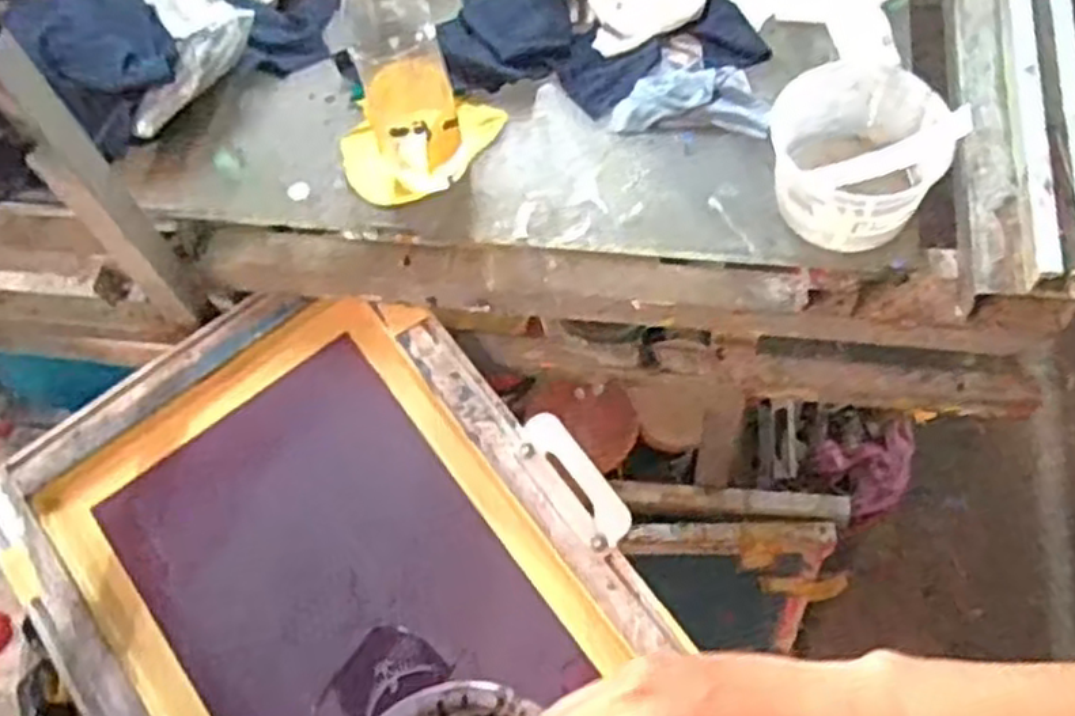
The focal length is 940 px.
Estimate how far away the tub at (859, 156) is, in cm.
70.8
